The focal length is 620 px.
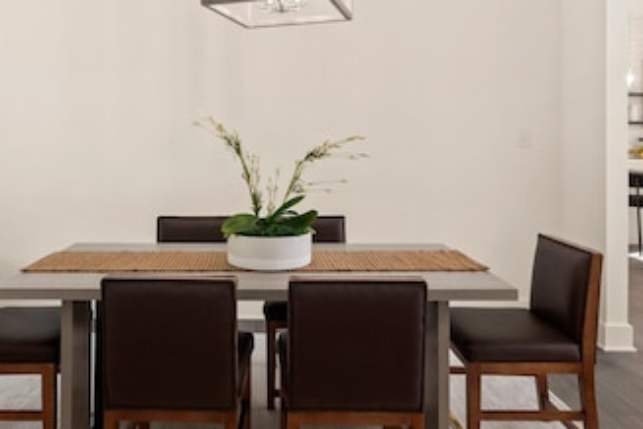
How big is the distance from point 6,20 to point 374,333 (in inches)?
135

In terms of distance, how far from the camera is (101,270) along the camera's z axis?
7.56 feet

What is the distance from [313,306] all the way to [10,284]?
3.50 feet

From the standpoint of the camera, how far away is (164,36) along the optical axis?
3.95 meters

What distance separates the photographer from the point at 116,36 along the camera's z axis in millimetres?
3924

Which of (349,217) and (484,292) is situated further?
(349,217)

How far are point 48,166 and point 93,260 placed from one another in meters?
1.82

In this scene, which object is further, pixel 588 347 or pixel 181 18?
pixel 181 18

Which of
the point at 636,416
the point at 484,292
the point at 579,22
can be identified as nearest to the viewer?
the point at 484,292

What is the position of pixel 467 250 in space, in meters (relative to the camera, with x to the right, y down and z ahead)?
(0.96, 0.23, 4.29)

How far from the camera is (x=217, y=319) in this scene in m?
1.84

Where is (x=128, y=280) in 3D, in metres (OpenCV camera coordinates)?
(-0.57, 0.19, 1.80)

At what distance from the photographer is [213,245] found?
3.02m

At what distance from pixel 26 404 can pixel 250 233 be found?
58.4 inches

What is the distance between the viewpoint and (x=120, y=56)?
12.9 ft

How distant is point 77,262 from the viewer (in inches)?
96.5

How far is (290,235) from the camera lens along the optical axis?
2376mm

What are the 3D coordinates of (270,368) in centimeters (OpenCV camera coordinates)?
(-24, 67, 279)

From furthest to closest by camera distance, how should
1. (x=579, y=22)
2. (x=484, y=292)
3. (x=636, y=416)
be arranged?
(x=579, y=22), (x=636, y=416), (x=484, y=292)

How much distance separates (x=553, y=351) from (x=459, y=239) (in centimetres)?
195

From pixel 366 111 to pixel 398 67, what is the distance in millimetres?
356

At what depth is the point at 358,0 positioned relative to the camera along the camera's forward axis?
13.2 feet

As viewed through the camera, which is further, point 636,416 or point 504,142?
point 504,142
